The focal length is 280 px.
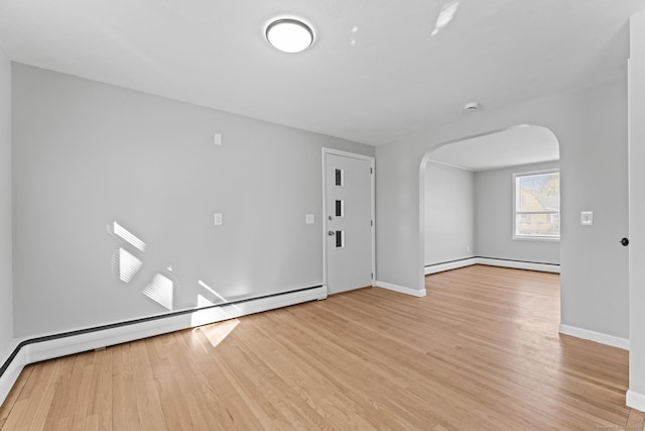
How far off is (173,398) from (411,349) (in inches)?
73.5

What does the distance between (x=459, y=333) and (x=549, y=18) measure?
2629 millimetres

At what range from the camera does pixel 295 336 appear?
2.74 m

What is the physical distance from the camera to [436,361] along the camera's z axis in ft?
7.30

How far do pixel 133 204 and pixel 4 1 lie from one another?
5.07 ft

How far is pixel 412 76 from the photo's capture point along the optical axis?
2455 mm

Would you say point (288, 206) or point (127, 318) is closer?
point (127, 318)

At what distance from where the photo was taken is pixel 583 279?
104 inches

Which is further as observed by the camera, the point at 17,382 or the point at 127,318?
the point at 127,318

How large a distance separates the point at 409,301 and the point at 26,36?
4.52m

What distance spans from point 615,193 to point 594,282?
2.72ft

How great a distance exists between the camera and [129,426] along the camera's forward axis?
5.11ft

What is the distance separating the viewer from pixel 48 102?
2314 mm

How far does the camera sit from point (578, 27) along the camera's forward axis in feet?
6.00

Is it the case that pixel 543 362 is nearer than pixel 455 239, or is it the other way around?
pixel 543 362

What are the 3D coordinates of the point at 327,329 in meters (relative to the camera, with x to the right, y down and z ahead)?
(0.05, 1.20, 2.91)

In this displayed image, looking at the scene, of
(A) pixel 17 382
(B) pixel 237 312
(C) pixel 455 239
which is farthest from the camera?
(C) pixel 455 239

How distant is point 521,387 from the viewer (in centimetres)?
188

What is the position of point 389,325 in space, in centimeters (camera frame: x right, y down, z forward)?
(73, 120, 301)

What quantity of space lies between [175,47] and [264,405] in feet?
8.30

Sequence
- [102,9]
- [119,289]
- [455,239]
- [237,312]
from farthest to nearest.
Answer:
[455,239] > [237,312] > [119,289] > [102,9]

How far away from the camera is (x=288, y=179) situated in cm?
373

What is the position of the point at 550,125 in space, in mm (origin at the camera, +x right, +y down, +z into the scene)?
(2357, -926, 2854)
